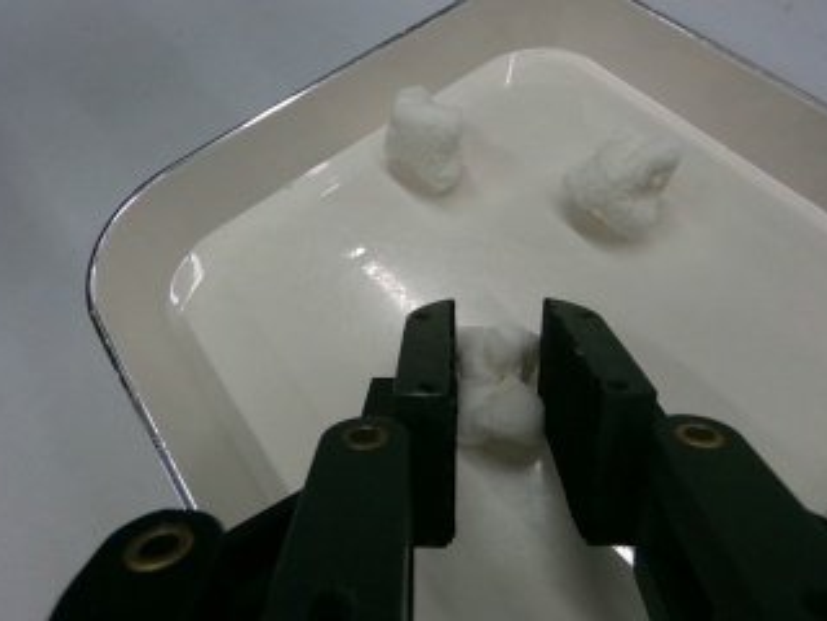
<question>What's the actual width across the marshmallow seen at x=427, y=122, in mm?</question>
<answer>20 millimetres</answer>
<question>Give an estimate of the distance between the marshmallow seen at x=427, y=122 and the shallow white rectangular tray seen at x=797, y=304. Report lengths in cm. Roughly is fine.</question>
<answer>9 centimetres</answer>
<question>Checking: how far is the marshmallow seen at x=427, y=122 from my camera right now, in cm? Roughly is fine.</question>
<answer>13 centimetres</answer>
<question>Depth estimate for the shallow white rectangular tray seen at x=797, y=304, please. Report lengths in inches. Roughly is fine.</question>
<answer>5 inches</answer>
